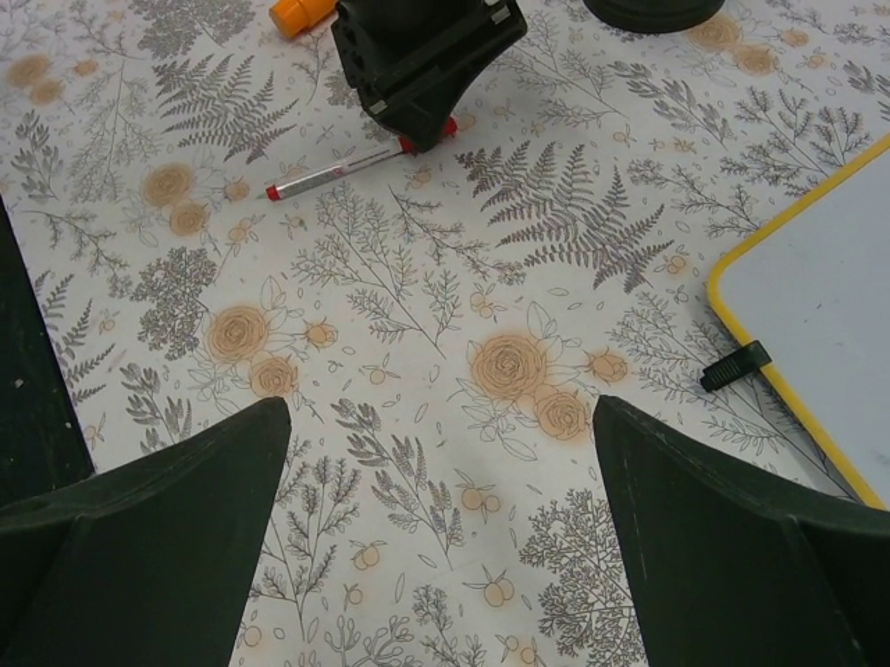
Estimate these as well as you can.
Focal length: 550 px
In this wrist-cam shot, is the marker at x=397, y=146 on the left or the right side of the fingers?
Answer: The side of the gripper that the marker at x=397, y=146 is on is the left.
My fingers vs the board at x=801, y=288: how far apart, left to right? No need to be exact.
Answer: Measured sideways from the fingers, the position of the board is 0.18 metres right.
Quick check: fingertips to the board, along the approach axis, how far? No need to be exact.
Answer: The approach-axis offset between the TCP and the board is 0.11 metres.
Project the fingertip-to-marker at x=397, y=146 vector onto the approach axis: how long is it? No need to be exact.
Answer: Along the tool axis, the marker at x=397, y=146 sits beyond the tool tip by 0.28 metres.
